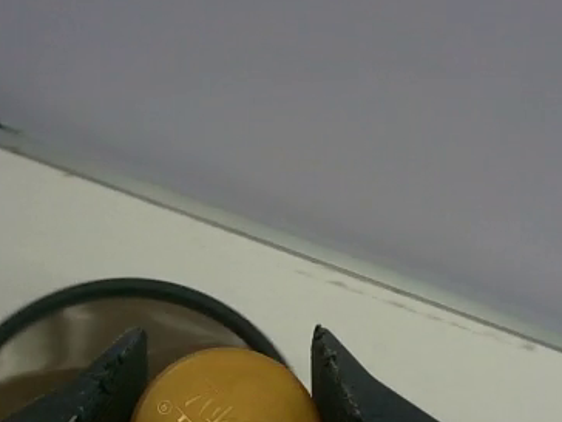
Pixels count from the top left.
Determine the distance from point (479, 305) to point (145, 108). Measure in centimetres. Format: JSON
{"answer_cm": 44}
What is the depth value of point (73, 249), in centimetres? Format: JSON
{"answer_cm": 63}
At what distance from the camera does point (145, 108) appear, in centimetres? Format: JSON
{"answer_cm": 63}
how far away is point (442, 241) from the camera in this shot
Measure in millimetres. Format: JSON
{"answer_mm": 660}
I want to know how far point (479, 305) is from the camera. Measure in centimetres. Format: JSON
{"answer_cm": 70}
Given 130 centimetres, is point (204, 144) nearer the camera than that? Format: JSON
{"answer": true}
